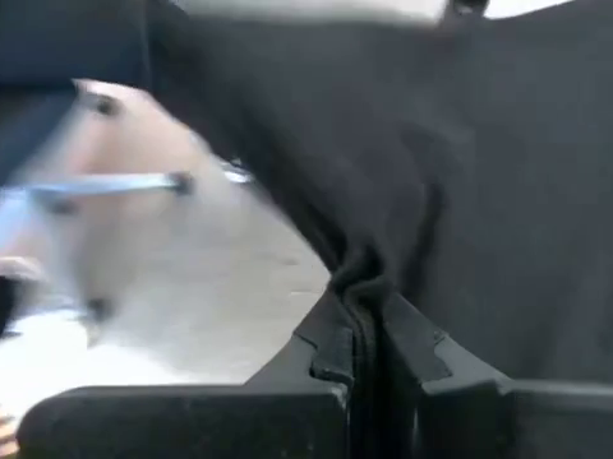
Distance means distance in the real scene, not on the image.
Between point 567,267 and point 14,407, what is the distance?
3.806 ft

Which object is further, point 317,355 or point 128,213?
point 128,213

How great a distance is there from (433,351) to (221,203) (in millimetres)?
1004

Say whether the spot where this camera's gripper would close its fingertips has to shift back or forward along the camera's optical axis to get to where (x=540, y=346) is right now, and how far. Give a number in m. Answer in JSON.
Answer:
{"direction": "forward", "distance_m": 0.076}

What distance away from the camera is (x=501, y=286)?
0.193m

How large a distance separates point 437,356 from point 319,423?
3.8 centimetres

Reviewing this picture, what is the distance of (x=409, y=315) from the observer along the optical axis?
0.083m

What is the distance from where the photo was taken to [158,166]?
1113 millimetres

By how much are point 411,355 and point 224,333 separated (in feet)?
2.997

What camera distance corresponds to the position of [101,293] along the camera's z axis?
101.0 centimetres

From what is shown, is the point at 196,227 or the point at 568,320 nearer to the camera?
the point at 568,320

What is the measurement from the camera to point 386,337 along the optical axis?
0.075m

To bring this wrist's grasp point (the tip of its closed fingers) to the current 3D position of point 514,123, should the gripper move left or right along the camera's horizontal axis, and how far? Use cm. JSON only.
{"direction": "right", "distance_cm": 9.9}

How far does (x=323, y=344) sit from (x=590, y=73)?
241mm

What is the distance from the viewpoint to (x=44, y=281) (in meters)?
0.898

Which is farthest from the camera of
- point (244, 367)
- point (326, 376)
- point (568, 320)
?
point (244, 367)

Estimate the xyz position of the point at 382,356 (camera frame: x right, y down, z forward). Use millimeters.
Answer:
(14, 24, 77)

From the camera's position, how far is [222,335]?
93.0 cm

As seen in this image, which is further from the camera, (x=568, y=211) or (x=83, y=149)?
(x=83, y=149)

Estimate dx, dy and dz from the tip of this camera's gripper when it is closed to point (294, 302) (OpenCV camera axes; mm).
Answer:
(-39, 145, 815)

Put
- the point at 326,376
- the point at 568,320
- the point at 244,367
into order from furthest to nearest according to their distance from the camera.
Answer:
1. the point at 244,367
2. the point at 568,320
3. the point at 326,376

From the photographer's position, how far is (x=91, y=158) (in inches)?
45.47

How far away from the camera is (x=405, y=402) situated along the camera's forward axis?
2.55 inches

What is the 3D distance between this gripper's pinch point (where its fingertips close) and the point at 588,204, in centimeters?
16.3

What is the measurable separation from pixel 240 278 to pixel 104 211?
0.430 meters

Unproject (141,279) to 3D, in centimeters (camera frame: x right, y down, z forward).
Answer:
(-40.1, 12.3, 100.7)

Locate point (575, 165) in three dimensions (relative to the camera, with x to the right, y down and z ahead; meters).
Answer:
(0.138, -0.033, 0.210)
